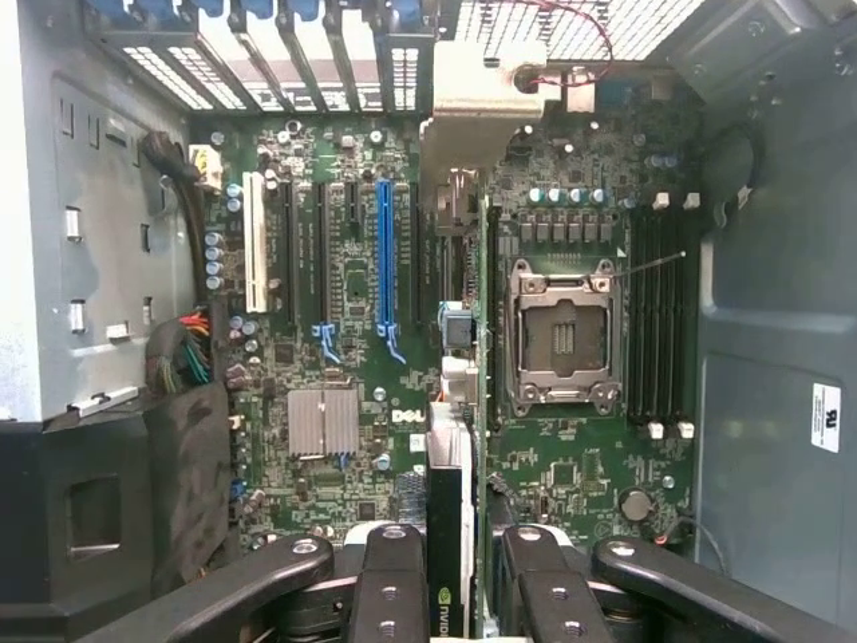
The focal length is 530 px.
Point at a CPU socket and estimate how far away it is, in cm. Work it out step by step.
Pixel: (564, 318)
Edge pixels: (563, 275), (563, 402)
Size in pixels = 402 - 275 = 127 px
Physical size ~ 8.3 cm
Distance = focal length * physical size / size in pixels = 530 * 8.3 / 127 = 34.6 cm
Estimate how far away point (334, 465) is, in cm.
34.7
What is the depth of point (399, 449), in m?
0.349
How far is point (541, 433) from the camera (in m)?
0.352
